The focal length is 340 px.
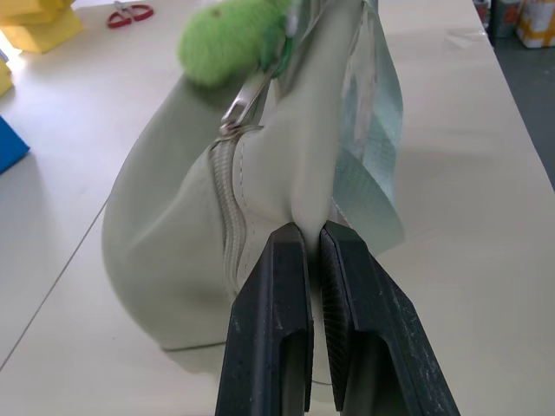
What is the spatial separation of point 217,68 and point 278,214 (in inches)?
2.47

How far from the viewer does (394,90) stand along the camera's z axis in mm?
209

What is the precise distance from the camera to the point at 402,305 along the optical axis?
6.6 cm

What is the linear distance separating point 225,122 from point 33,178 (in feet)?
1.200

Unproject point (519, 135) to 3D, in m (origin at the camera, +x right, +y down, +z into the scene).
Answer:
(0.213, -0.065, 0.301)

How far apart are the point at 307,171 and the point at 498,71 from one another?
39.1cm

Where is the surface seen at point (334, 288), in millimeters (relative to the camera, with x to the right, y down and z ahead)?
(12, 16, 71)

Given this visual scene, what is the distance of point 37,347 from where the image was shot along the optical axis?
240mm

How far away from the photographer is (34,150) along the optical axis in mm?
412

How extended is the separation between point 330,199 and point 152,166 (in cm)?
6.3

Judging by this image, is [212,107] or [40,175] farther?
[40,175]

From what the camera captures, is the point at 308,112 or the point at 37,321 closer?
the point at 308,112

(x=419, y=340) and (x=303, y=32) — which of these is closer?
(x=419, y=340)

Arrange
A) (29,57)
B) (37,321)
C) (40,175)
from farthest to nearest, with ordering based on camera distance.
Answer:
1. (29,57)
2. (40,175)
3. (37,321)

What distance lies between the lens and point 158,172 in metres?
0.117

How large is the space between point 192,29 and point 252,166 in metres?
0.068

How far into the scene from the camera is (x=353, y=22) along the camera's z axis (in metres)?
0.139

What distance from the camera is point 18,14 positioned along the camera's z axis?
0.556 meters

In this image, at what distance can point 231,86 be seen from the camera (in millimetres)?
131

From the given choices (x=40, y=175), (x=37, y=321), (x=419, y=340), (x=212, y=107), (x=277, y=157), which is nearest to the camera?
(x=419, y=340)

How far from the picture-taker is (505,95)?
34.4cm

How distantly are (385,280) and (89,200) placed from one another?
33.7 cm

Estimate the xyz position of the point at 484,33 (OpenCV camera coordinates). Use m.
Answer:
(0.261, -0.224, 0.432)
